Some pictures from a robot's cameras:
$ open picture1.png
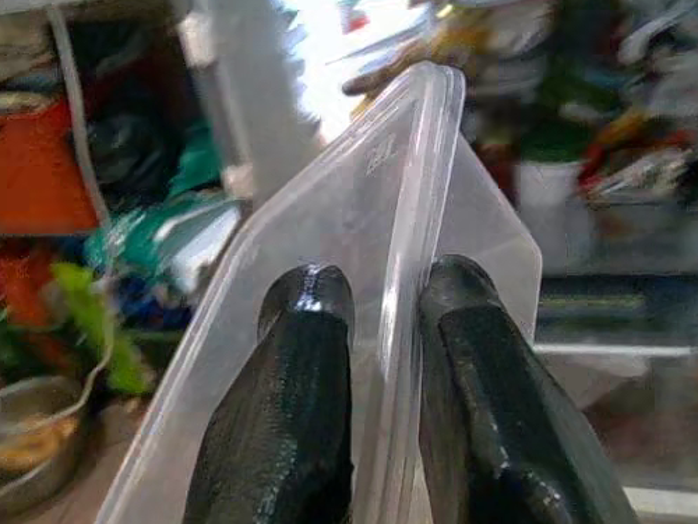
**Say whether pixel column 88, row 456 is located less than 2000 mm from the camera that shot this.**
Yep.

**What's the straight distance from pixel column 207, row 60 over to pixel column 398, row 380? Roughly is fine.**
~461 mm.

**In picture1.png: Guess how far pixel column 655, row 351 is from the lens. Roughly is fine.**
~575 mm.

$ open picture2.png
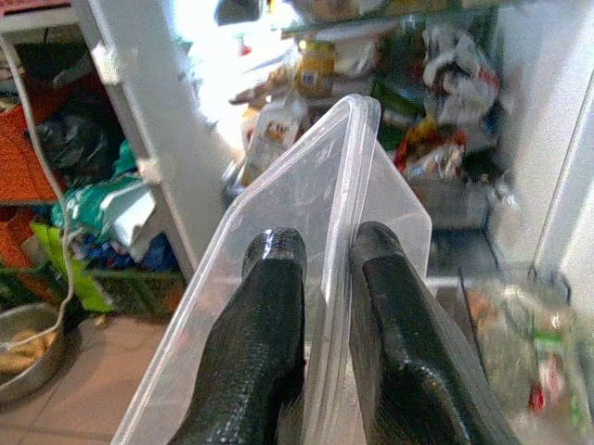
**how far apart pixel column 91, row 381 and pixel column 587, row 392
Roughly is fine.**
~996 mm.

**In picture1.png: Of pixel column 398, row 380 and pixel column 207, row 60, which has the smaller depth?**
Pixel column 398, row 380.

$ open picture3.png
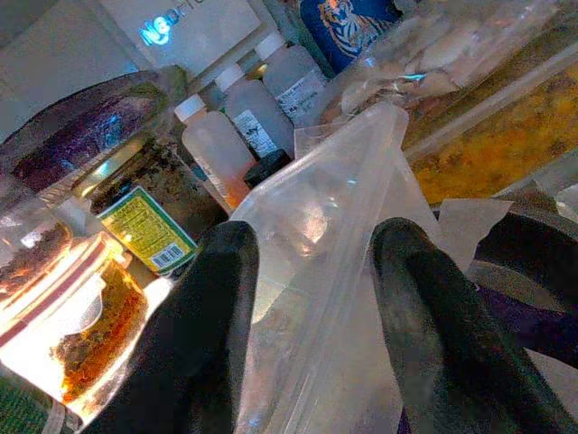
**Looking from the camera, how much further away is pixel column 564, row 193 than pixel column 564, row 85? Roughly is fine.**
~45 mm.

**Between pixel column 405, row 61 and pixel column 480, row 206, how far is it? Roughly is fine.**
~87 mm.

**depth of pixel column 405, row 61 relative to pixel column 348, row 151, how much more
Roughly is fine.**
~35 mm.

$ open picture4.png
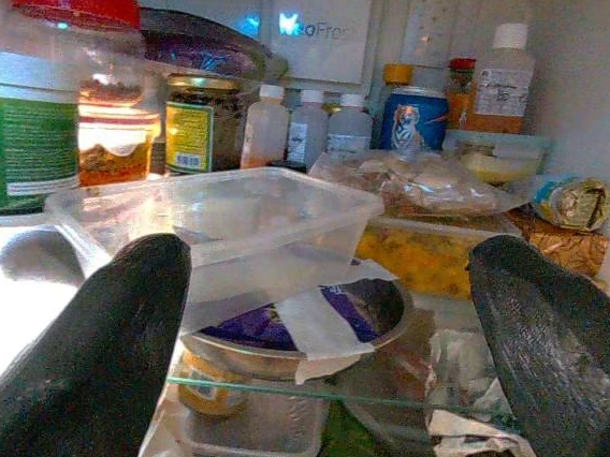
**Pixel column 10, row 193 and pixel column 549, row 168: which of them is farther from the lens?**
Pixel column 549, row 168.

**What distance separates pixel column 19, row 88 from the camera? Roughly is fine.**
~207 mm.

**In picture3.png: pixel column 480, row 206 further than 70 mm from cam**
Yep.

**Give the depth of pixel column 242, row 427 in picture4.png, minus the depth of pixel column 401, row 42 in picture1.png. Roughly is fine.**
-270 mm.

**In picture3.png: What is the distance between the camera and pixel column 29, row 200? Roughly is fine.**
~234 mm.

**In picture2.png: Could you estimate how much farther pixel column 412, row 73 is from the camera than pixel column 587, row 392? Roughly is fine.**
~276 mm.

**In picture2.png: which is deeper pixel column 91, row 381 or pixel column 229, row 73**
Pixel column 91, row 381.

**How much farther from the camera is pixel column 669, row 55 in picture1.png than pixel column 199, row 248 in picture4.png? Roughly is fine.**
360 mm.

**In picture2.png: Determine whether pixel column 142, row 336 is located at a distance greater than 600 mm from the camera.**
Yep.

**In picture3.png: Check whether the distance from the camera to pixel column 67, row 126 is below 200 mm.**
Nope.

